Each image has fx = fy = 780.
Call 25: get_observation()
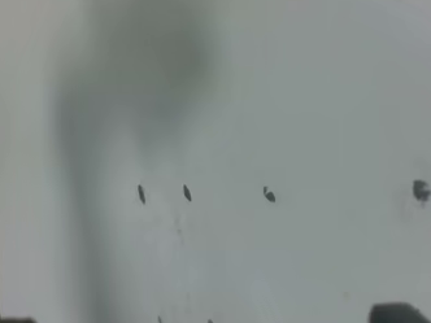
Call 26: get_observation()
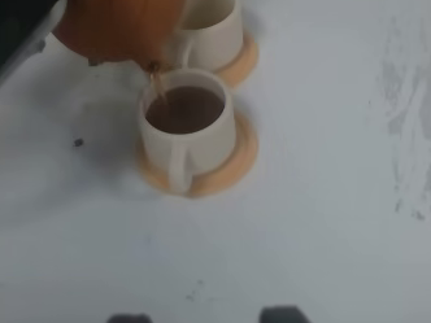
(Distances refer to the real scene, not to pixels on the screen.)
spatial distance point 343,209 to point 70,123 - 179 millimetres
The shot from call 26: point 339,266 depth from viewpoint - 412 millimetres
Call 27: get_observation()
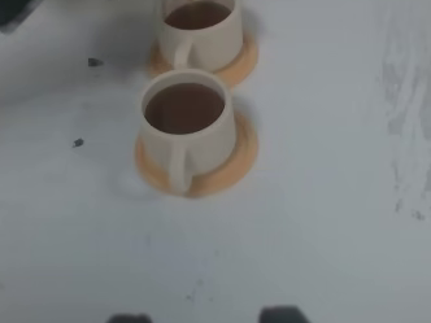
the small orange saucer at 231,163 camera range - 445 millimetres
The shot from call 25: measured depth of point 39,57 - 646 millimetres
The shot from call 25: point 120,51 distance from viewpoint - 517 millimetres
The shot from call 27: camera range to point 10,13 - 345 millimetres
